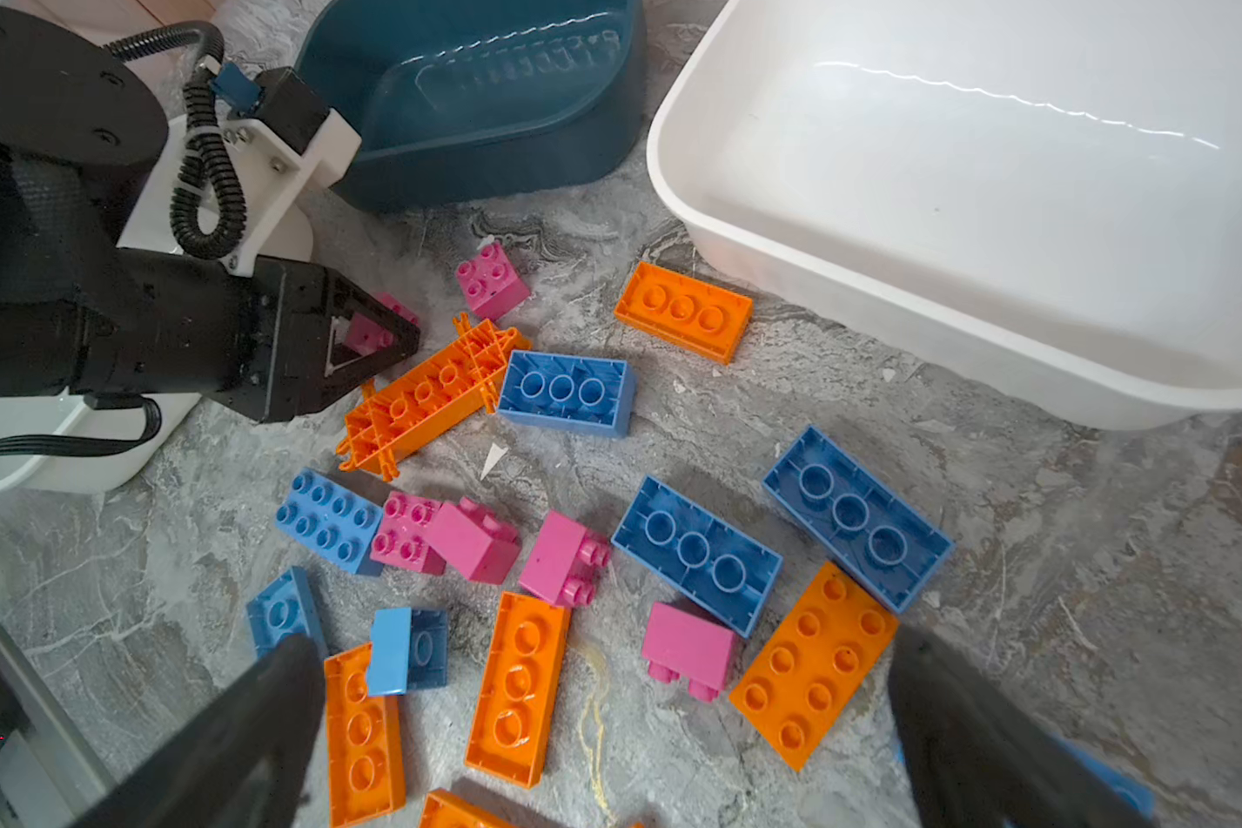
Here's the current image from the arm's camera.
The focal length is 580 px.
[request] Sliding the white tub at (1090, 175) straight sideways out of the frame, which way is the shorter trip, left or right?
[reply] right
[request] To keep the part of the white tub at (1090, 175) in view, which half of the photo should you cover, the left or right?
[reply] left
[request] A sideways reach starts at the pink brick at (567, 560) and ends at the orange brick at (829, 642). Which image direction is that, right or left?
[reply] right
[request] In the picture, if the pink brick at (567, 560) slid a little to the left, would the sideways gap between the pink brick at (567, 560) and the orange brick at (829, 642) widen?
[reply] yes
